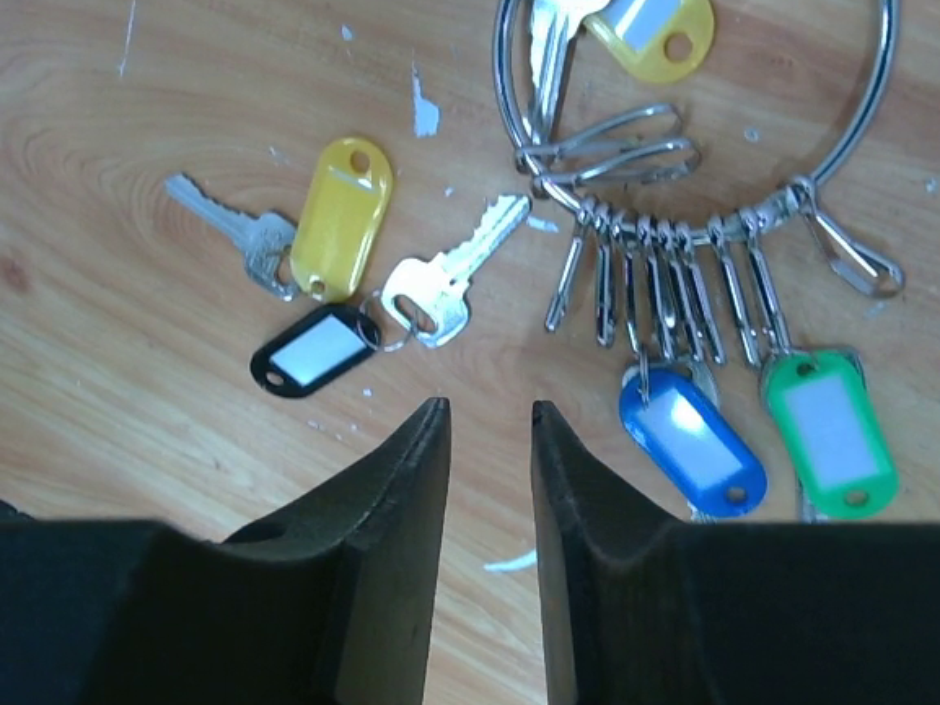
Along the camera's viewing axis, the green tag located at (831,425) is 16cm out.
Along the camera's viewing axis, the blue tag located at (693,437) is 17cm out.
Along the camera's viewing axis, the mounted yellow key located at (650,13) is 14cm out.
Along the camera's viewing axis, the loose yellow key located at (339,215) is 18cm out.
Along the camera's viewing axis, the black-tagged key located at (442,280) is 18cm out.
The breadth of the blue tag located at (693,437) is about 2cm.
